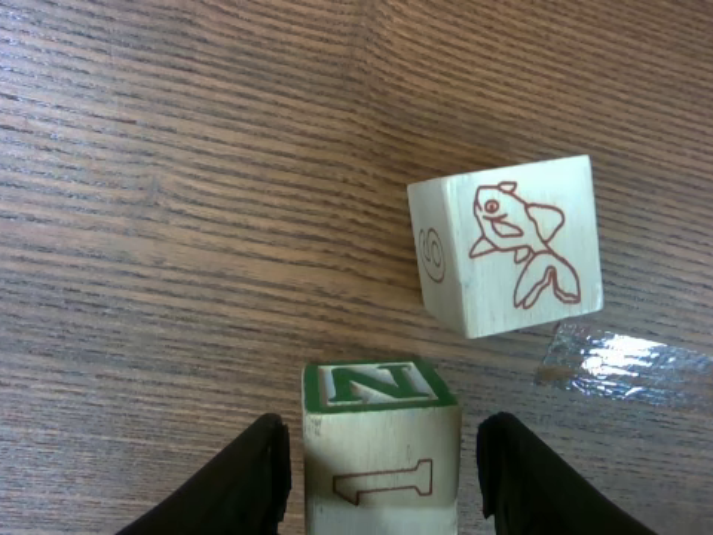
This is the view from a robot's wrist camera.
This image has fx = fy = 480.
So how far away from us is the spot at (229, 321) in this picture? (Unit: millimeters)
about 113 millimeters
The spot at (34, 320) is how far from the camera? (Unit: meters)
about 0.109 meters
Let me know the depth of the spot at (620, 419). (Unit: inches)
about 5.1 inches
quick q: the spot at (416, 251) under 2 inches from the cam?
no
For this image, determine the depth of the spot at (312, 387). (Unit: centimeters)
about 9.8 centimeters
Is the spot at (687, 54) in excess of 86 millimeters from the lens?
yes
